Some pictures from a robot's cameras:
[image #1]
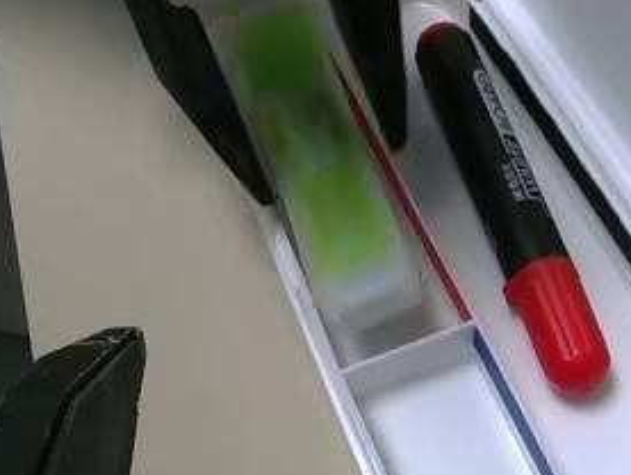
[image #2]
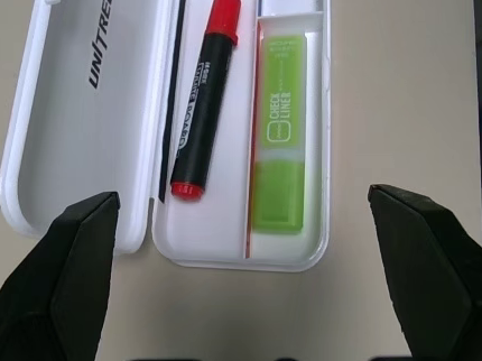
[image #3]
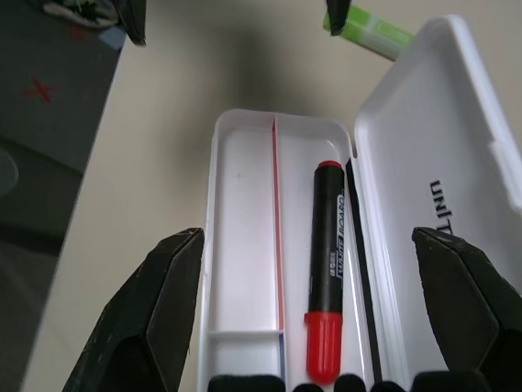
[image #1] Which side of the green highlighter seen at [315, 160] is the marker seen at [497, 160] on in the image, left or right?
Right.

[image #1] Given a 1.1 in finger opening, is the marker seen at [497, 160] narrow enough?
Yes.

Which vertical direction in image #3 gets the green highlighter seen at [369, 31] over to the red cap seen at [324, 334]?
Down.

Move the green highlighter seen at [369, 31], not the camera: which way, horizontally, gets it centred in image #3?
Left.

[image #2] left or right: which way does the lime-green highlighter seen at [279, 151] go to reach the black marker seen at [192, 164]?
Left.

